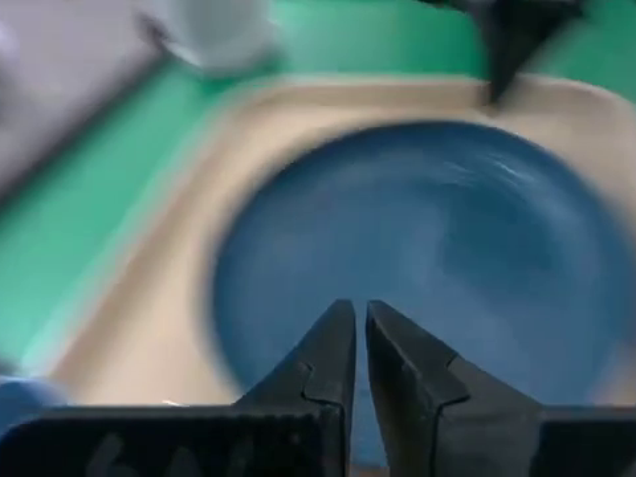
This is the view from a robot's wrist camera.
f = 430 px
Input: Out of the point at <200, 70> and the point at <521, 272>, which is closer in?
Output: The point at <521, 272>.
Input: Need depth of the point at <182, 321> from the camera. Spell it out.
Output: Thirteen inches.
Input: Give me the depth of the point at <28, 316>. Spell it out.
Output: Fourteen inches.
